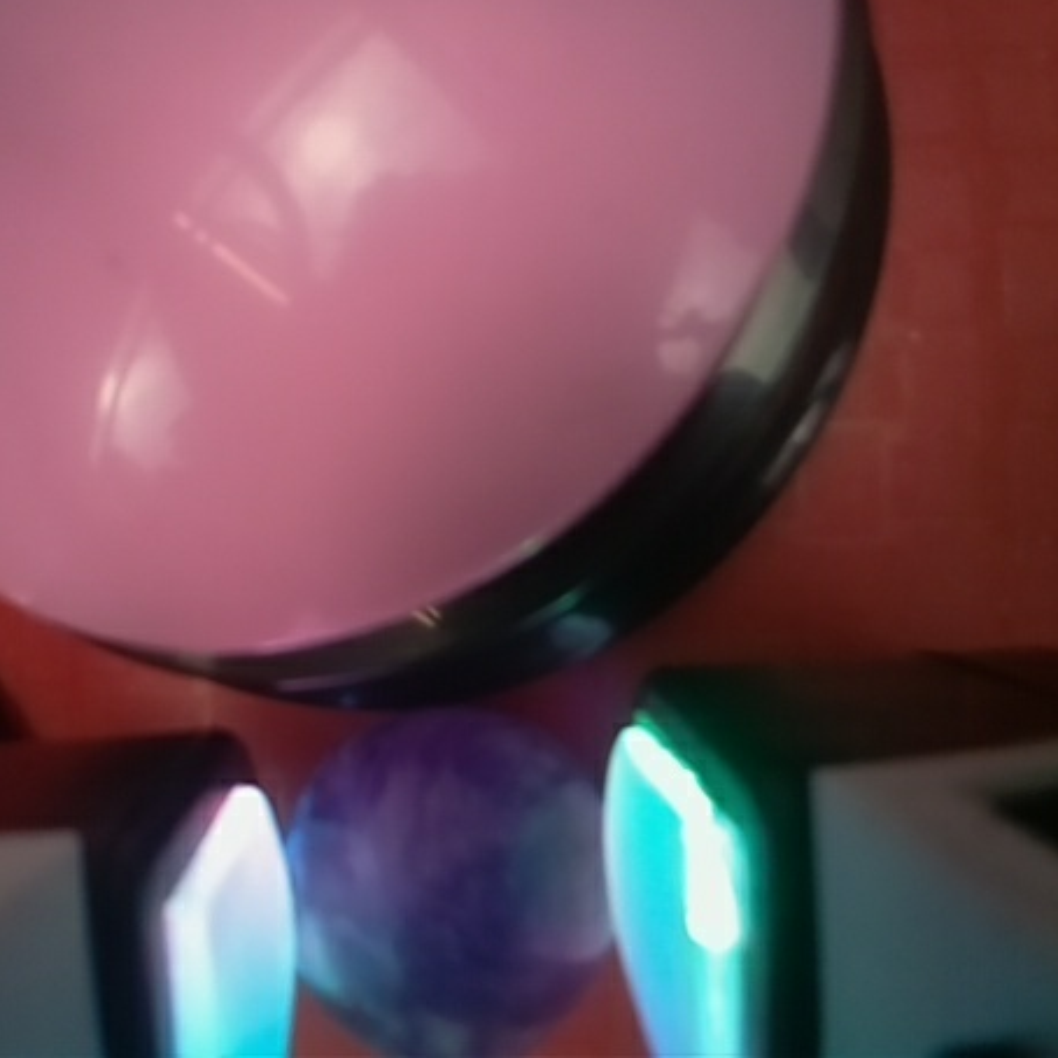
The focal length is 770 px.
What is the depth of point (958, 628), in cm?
6.1
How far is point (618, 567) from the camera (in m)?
0.047
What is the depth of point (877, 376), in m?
0.063
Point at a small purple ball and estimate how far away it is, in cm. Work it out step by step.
Location: (443, 849)
Endpoints: (297, 896), (601, 873)
Span in the image = √((601 − 297)² + (896 − 873)²) = 305 px
Physical span ≈ 2.1 cm
Depth = focal length × physical span ÷ span in the image = 770 × 2.1 ÷ 305 = 5.3 cm
